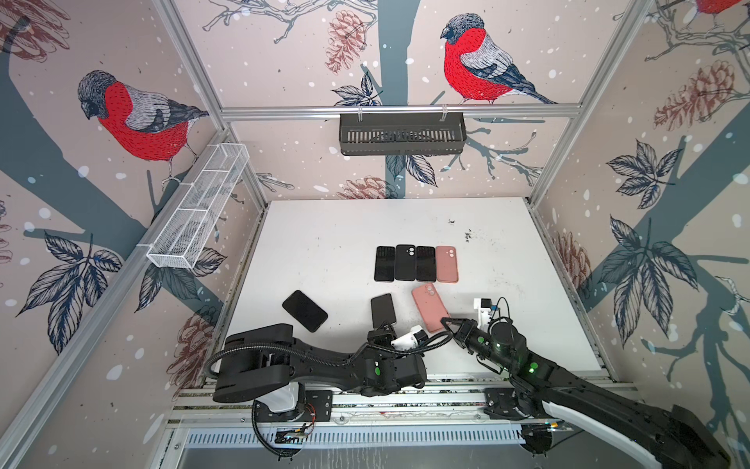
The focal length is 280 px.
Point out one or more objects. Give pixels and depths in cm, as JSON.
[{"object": "black bare phone", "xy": [425, 255], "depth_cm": 106.4}]
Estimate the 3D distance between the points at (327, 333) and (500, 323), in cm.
51.2
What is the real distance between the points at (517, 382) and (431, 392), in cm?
25.1
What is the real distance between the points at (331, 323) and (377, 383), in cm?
36.7
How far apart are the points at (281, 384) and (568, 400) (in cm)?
55.1
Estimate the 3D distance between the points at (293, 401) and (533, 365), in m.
0.532
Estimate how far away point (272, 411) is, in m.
0.609
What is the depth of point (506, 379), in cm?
80.9
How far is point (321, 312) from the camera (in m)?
0.915
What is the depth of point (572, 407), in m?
0.570
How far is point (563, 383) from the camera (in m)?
0.578
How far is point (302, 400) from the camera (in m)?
0.649
